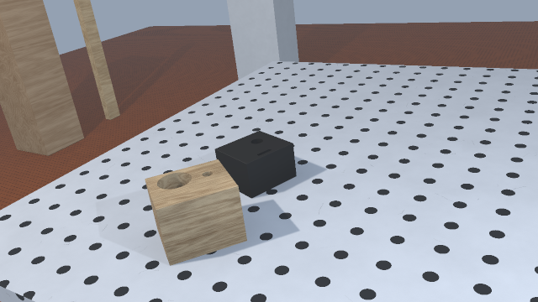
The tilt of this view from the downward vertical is 66 deg.
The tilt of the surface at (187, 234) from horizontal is 90 deg.
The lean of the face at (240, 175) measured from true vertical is 0 deg.
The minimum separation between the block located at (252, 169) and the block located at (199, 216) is 0.035 m.
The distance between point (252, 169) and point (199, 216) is 0.122 m.
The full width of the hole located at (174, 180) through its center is 0.038 m.
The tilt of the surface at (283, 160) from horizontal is 90 deg.
